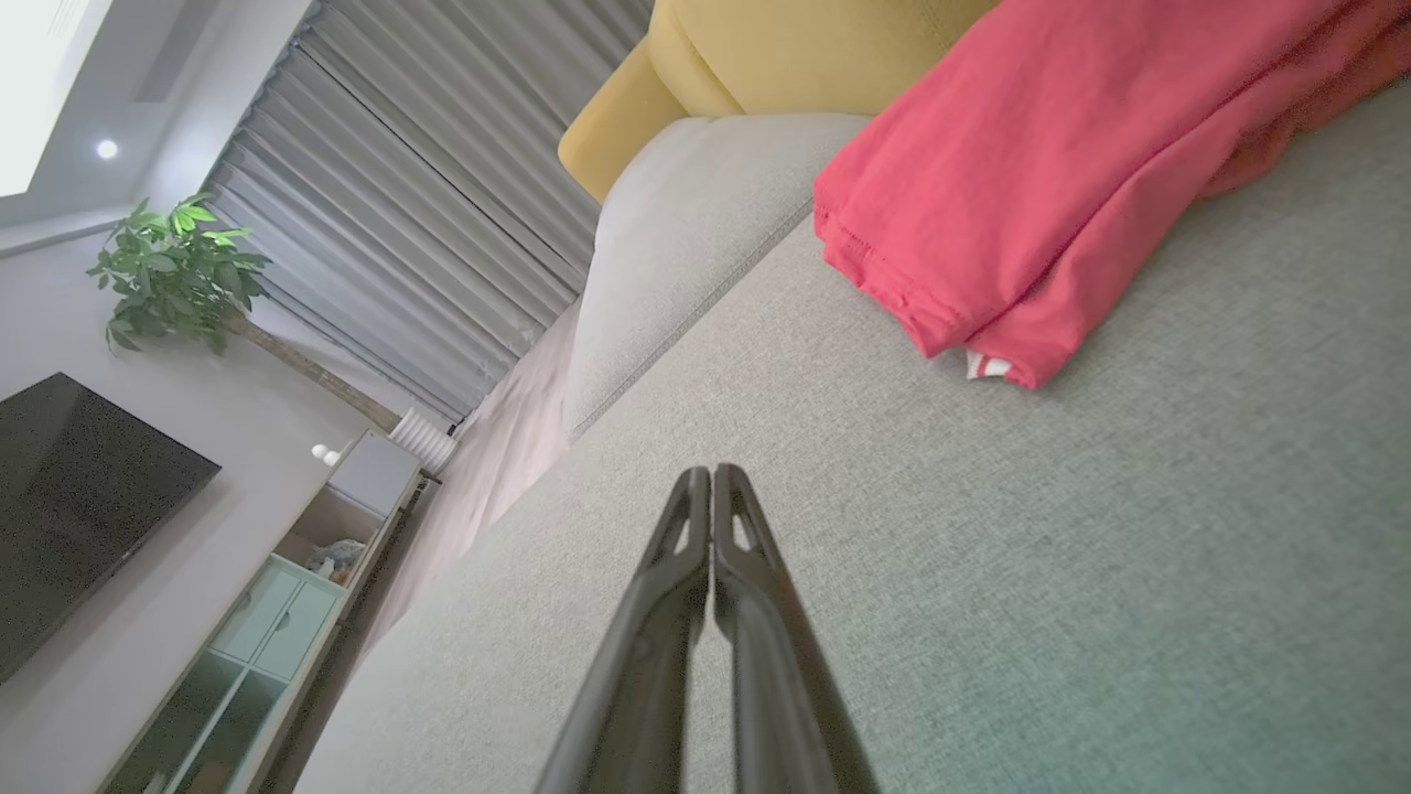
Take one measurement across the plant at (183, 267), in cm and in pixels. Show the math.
True size ≈ 77.9 cm
Opposite edges: (124, 347), (217, 224)
Size in pixels = √((217 - 124)² + (347 - 224)²) = 154 px
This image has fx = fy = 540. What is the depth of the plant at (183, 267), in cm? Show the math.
Depth = focal length × true size / size in pixels = 540 × 77.9 / 154 = 273.2 cm
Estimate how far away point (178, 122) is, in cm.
293.6
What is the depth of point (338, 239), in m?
3.410
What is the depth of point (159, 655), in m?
1.883
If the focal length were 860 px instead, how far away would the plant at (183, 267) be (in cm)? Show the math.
Depth = focal length × true size / size in pixels = 860 × 77.9 / 154 = 435.0 cm
